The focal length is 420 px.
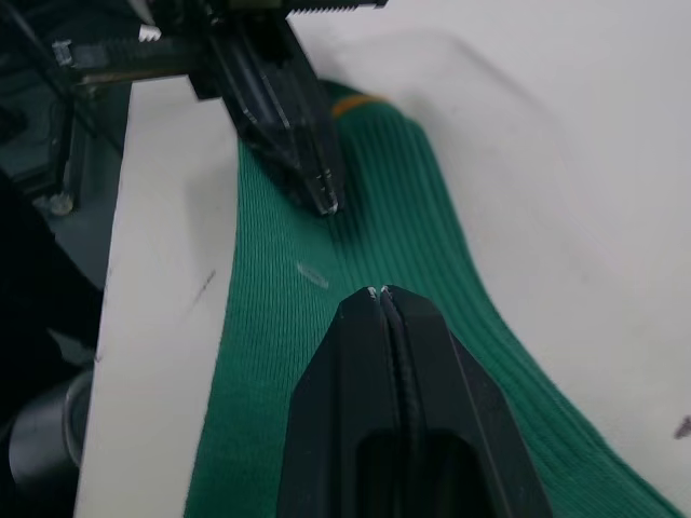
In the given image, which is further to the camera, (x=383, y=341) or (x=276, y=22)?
(x=276, y=22)

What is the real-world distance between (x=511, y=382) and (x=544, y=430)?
0.042 ft

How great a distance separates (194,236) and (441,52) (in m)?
0.162

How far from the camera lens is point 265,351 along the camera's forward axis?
0.349 ft

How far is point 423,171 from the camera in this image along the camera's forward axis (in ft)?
0.511

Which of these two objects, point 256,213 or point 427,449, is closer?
point 427,449

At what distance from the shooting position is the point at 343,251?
0.140 m

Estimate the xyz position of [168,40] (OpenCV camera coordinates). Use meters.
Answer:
(-0.066, -0.081, 0.156)

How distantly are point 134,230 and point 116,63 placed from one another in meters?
0.069

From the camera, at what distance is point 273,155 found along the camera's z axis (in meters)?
0.139

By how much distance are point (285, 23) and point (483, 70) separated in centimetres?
10.8

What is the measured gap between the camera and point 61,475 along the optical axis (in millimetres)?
238

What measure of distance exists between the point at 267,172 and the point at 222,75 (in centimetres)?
3.6

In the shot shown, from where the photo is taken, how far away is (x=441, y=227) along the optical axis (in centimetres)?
14.2

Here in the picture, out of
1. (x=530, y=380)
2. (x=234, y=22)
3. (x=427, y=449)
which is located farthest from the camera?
(x=234, y=22)

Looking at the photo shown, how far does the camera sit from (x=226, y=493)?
0.086 meters

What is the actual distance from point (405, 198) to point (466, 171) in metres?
0.031

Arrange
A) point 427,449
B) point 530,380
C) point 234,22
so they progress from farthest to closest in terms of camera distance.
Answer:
1. point 234,22
2. point 530,380
3. point 427,449

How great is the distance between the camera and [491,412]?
6.2 centimetres

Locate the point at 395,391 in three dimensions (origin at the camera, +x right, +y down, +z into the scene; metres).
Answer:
(0.008, 0.020, 0.064)

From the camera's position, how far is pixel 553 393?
0.104m

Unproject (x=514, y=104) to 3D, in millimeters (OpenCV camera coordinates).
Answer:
(76, -69, 188)

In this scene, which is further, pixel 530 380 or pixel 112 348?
pixel 112 348
